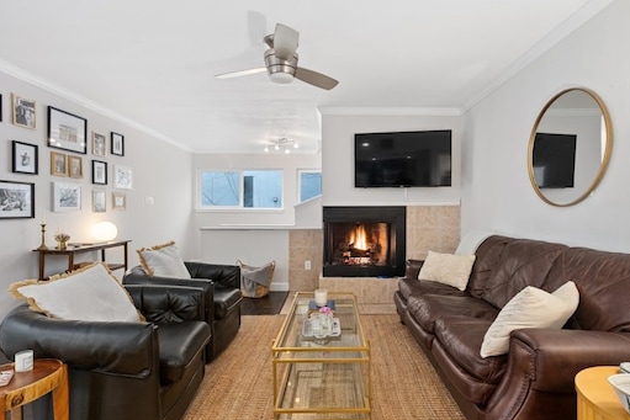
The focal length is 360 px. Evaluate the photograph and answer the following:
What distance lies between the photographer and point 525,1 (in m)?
2.07

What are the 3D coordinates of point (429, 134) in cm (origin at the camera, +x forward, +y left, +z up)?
(415, -136, 88)

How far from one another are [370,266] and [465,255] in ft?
4.26

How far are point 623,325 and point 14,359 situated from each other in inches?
107

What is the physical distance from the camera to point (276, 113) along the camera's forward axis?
14.6ft

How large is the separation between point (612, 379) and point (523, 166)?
2.24 metres

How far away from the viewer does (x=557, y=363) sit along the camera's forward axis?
4.24 feet

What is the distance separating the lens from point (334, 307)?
9.47ft

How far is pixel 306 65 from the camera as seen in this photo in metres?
3.02

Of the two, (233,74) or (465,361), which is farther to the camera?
(233,74)

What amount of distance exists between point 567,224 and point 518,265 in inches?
16.9

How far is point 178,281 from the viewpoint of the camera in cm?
277

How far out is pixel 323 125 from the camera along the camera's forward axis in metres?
4.42

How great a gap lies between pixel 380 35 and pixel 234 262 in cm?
415

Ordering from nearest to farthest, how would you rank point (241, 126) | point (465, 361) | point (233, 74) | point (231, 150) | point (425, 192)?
point (465, 361) < point (233, 74) < point (425, 192) < point (241, 126) < point (231, 150)

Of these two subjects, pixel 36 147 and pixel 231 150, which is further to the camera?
pixel 231 150

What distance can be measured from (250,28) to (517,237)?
2711mm

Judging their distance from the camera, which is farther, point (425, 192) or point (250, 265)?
point (250, 265)

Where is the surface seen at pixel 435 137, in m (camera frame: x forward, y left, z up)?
(4.14, -1.42, 0.85)

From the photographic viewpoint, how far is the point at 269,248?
560 centimetres

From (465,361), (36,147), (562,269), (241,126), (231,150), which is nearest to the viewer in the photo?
(465,361)

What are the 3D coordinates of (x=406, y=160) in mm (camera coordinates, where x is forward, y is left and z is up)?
(4185, -1089, 581)

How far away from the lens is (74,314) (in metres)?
1.81
